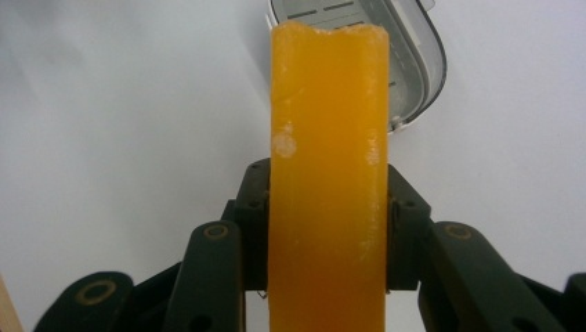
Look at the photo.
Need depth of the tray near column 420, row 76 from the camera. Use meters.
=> about 0.186m
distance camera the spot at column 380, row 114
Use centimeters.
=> about 7.3cm
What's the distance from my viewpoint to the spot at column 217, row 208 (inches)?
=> about 8.8in
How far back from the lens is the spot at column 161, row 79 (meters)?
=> about 0.232m
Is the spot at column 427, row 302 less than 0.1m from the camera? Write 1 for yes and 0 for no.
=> 1
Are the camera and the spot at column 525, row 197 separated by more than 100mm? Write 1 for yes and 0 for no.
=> 1
